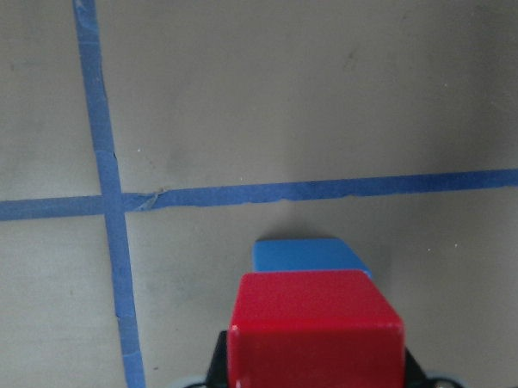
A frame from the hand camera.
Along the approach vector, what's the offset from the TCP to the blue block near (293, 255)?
3.3 centimeters
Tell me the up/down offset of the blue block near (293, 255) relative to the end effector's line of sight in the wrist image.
3.1 centimeters up
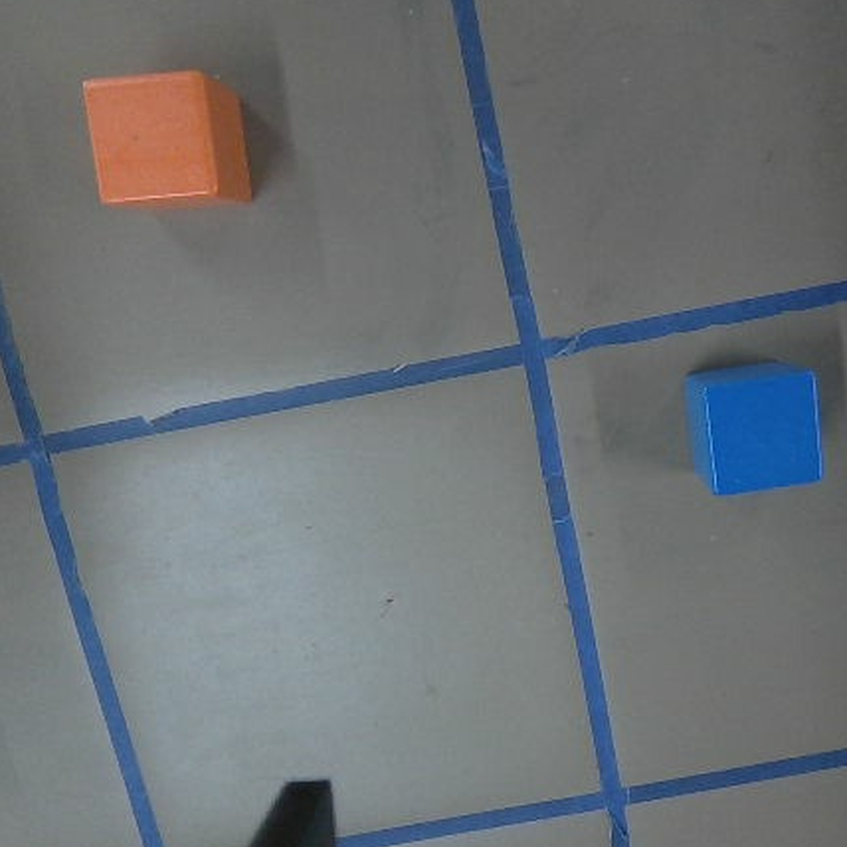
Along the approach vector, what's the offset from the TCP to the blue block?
23.6 centimeters
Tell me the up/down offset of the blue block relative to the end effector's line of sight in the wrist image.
5.3 centimeters up
